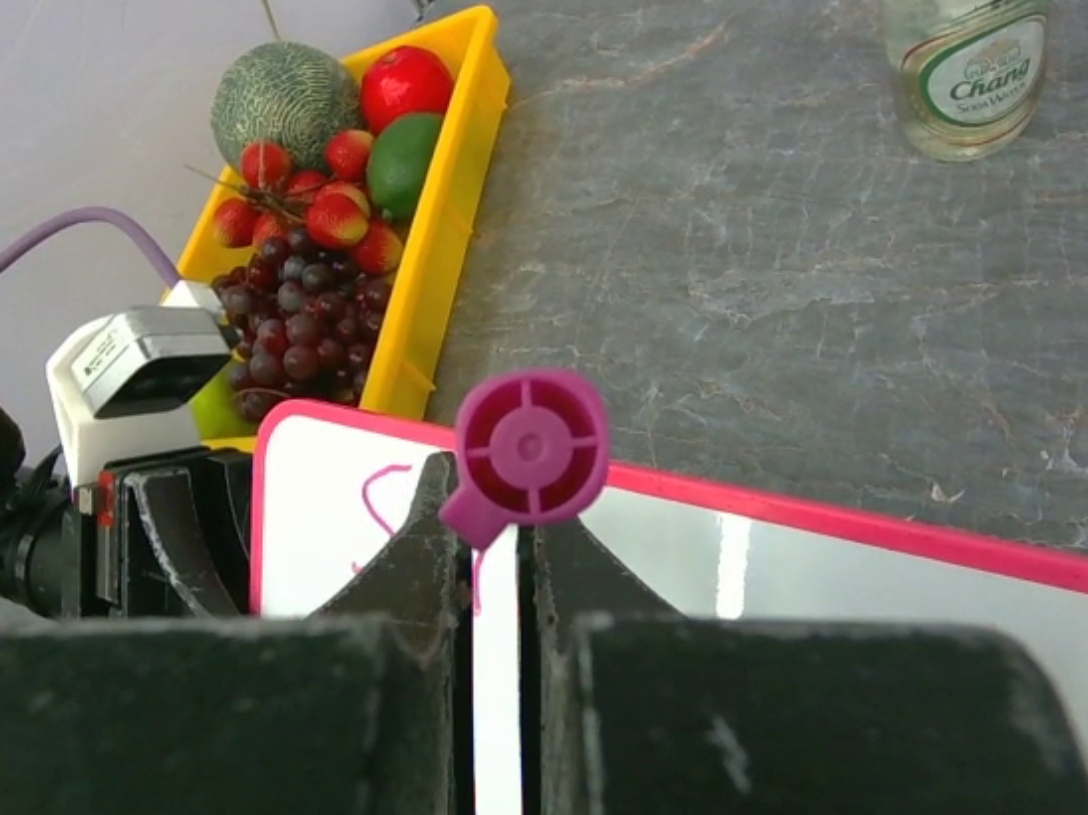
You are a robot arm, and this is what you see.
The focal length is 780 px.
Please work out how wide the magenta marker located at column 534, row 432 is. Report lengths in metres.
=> 0.018 m
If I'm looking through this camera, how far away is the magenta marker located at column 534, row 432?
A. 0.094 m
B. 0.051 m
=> A
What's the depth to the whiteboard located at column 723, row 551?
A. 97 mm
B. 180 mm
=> B
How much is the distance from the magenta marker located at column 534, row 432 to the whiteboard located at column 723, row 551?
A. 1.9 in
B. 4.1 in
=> B
